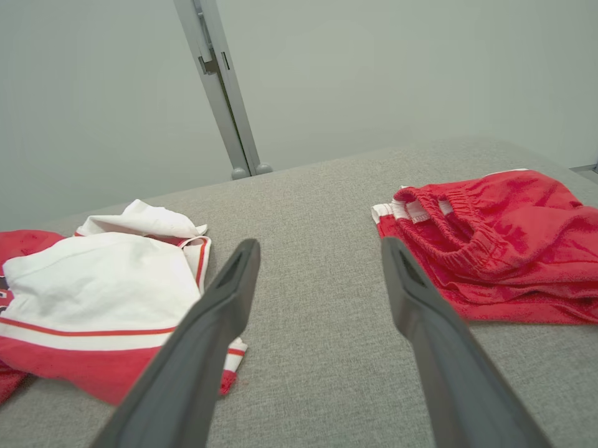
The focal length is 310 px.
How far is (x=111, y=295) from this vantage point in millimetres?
226

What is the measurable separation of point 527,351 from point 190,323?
209 millimetres

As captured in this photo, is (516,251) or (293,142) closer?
(516,251)

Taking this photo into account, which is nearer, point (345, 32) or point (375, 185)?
point (375, 185)

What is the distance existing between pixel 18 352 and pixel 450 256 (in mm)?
299

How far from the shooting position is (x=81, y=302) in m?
0.23

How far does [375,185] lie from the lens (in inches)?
14.21

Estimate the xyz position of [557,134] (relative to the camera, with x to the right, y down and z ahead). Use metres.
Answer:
(0.689, -0.239, 0.780)

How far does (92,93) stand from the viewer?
677 mm

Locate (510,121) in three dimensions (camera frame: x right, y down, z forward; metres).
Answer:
(0.540, -0.263, 0.756)

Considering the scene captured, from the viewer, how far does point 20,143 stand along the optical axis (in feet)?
2.37

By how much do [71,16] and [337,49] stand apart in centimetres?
53.7

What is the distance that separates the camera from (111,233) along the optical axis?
10.63 inches

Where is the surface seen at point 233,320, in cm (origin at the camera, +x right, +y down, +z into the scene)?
(-1.7, 2.5, 8.2)

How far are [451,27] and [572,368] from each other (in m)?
0.71

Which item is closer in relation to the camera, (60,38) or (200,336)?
(200,336)

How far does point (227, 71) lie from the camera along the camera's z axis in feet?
2.21

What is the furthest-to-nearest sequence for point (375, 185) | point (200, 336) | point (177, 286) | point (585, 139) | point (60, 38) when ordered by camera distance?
1. point (585, 139)
2. point (60, 38)
3. point (375, 185)
4. point (177, 286)
5. point (200, 336)

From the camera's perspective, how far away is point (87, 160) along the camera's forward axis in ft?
2.49

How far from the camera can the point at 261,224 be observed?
331 mm

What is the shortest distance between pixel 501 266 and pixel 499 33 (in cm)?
70.9

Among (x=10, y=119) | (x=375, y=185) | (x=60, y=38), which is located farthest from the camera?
(x=10, y=119)

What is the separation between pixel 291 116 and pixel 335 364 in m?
0.64
